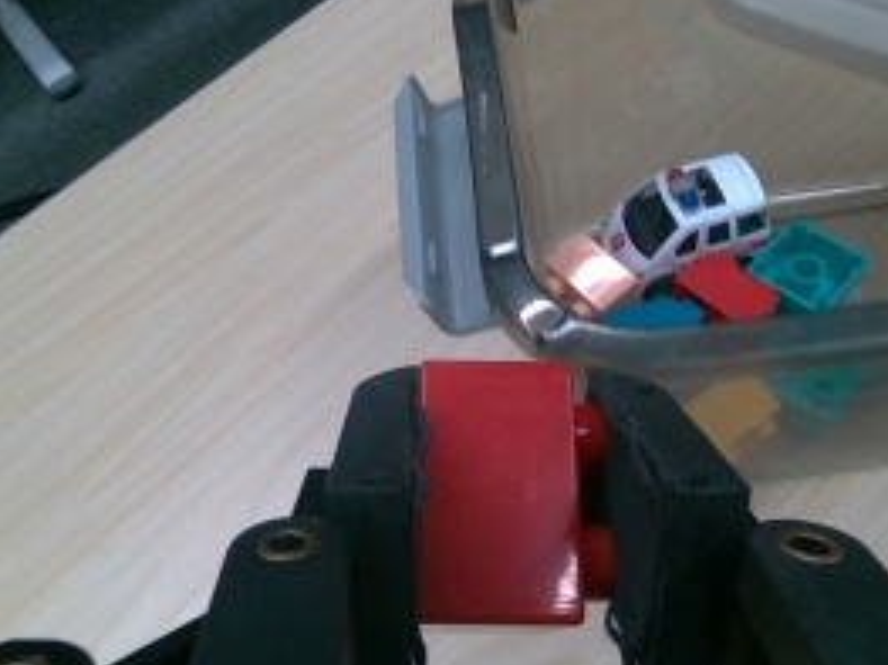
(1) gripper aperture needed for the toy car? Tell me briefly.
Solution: Close to 3.5 cm.
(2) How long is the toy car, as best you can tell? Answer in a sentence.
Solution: I'd guess 6.1 cm.
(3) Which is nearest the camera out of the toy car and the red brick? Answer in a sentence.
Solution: It looks like the red brick is nearer.
